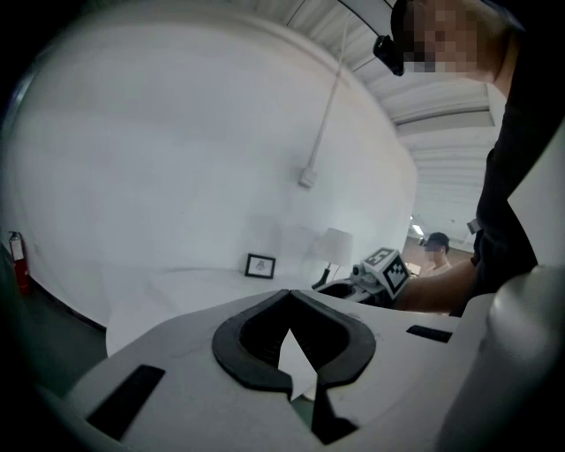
> Estimate how far the spot at (x=212, y=242) lies from the spot at (x=312, y=163) in the physical scene.
66.9 cm
> Is the camera more than 80 cm away from the spot at (x=219, y=135)? (yes/no)
No
> depth check: the spot at (x=406, y=247) vs the spot at (x=312, y=163), which is farther
The spot at (x=406, y=247)
> Who is nearer to the camera, the spot at (x=212, y=242) or the spot at (x=356, y=207)?
The spot at (x=212, y=242)
> Is the spot at (x=403, y=237) nearer the camera than the spot at (x=206, y=278) is? (yes/no)
No
> Roughly how far is the spot at (x=219, y=135) from the spot at (x=356, y=207) in the actual scene?
97.4 cm
